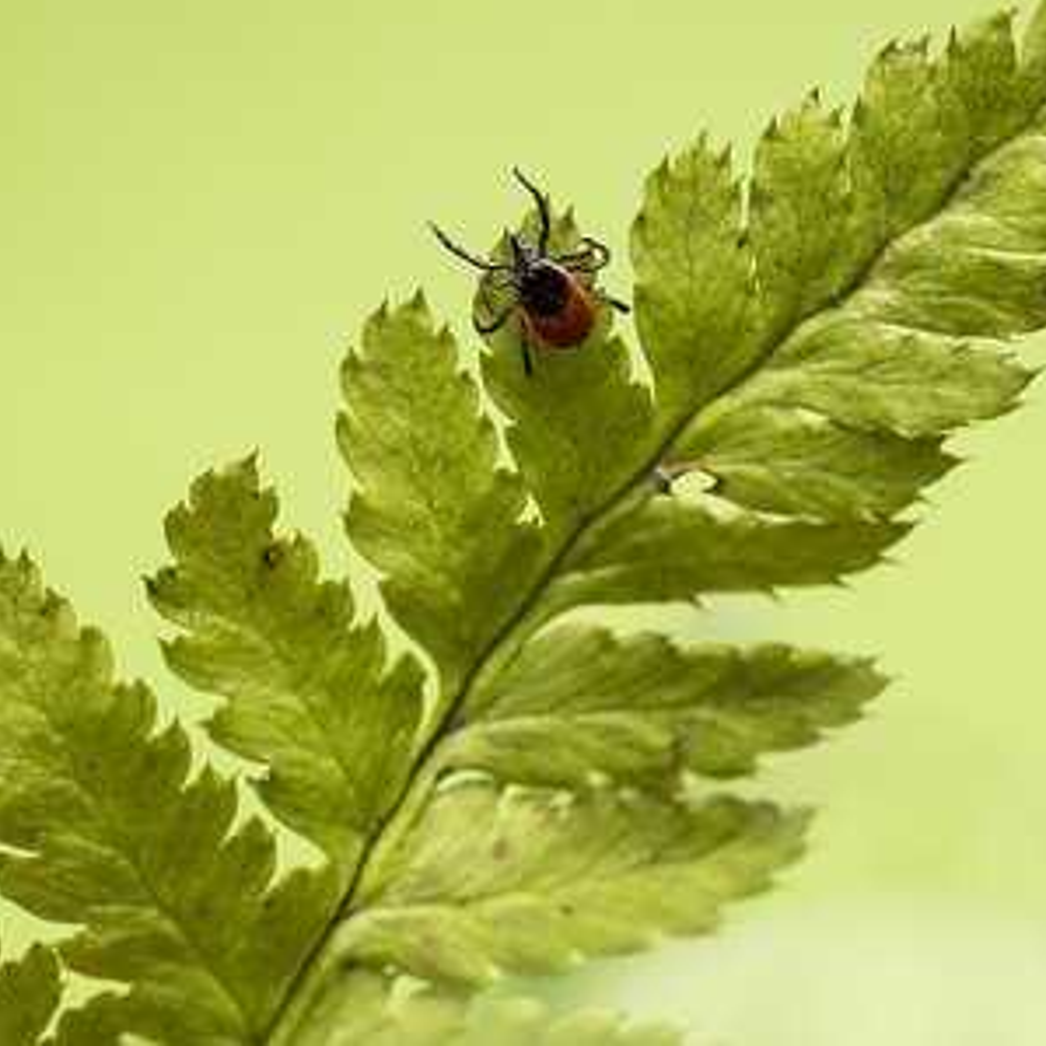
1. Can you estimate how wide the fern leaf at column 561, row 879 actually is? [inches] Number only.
0.2
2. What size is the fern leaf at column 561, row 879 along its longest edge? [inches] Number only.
0.6
